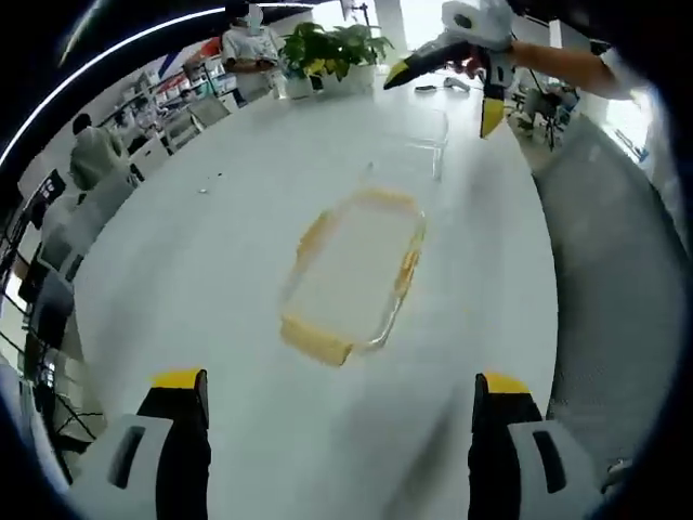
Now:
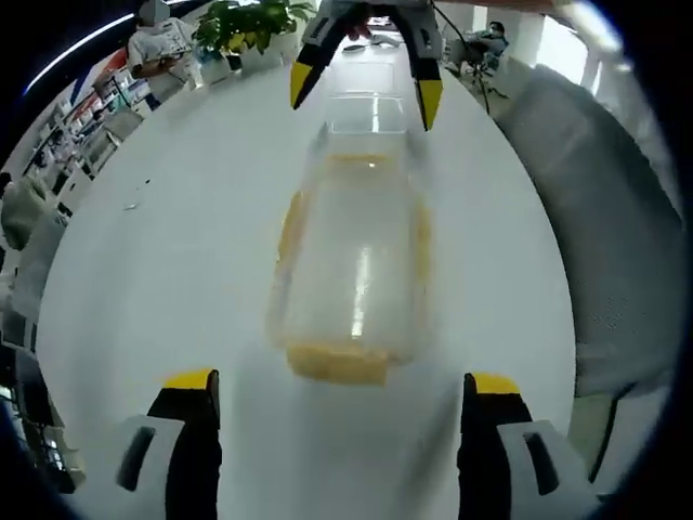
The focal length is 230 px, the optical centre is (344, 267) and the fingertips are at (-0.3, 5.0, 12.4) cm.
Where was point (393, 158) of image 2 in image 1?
[417, 200]
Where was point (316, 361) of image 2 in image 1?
[300, 335]
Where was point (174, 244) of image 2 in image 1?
[230, 228]
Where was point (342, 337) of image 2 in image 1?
[324, 323]
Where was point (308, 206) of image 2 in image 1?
[333, 226]
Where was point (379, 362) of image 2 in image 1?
[343, 347]
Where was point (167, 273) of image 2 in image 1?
[218, 248]
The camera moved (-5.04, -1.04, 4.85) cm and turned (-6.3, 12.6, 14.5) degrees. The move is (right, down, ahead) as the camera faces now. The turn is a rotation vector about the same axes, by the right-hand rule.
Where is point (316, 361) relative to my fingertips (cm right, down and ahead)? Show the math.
In image 1: (300, 335)
Lens distortion: small
Without the rotation = (300, 335) rotated by (6.3, -12.6, -14.5) degrees = (263, 327)
Parallax in x = 263 - 316 = -53 px
Pixels from centre = 263 - 344 = -81 px
Depth = (focal length · move right - pixels from centre · move ahead) / parallax = (230 · (-5.04) - (-81) · 4.85) / (-53) = (-1159.2 - (-392.85)) / (-53) = -766.35 / (-53) = 14.5 cm
Right of the camera ≈ -1.9 cm
Down from the camera ≈ 6.3 cm
Offset = (right, down, depth) - fingertips = (-1.9, 6.3, 14.5) - (-0.3, 5.0, 12.4) = (-1.6, 1.3, 2.1) cm
Between the fingers? no
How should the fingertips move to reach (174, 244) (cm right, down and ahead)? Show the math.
In image 1: (230, 228)
Lens distortion: too large to triangulate
Estimated depth ≈ 20.4 cm
Right of the camera ≈ -18.9 cm
Down from the camera ≈ -2.6 cm
Offset = (right, down, depth) - fingertips = (-18.9, -2.6, 20.4) - (-0.3, 5.0, 12.4) = (-18.6, -7.6, 8.0) cm
Between the fingers? no
